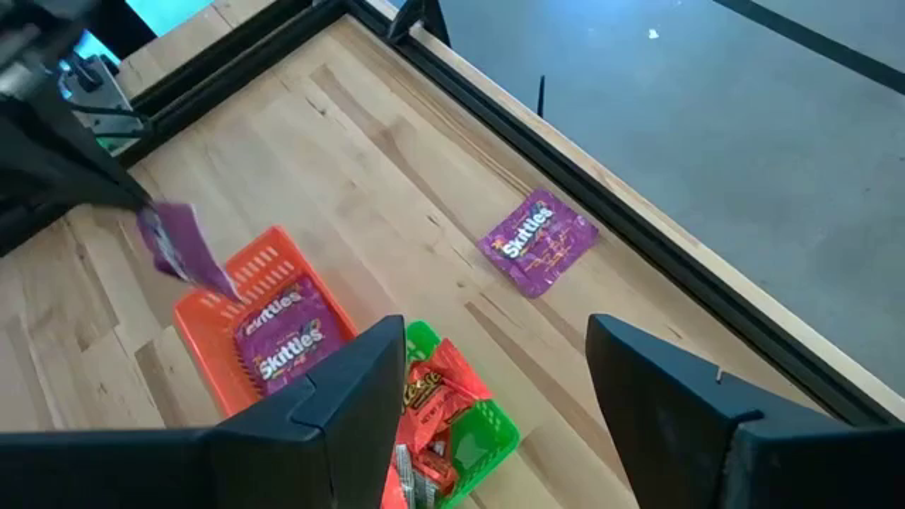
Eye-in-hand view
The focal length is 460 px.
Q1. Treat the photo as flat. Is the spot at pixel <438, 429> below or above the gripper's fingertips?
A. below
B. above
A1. A.

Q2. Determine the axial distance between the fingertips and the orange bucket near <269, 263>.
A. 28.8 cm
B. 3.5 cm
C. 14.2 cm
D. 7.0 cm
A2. A.

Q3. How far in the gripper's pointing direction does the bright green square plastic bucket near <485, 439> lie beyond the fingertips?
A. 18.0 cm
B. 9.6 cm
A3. A.

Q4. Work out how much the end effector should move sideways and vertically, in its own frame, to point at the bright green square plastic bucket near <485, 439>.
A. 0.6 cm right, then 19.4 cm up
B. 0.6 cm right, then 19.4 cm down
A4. B.

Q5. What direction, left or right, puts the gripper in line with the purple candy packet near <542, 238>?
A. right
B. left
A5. A.

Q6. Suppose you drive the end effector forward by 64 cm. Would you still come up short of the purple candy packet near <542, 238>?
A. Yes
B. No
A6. B.

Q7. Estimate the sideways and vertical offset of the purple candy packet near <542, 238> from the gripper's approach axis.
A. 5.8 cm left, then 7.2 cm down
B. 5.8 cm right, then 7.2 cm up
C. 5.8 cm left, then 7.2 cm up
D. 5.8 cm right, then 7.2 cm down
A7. D.

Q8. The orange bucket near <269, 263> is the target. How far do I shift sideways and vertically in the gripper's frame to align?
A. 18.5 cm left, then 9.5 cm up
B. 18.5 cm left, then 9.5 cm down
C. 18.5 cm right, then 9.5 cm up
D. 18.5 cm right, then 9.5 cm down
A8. B.

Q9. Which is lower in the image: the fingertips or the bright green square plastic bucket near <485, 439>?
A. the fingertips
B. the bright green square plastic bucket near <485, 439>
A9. B.

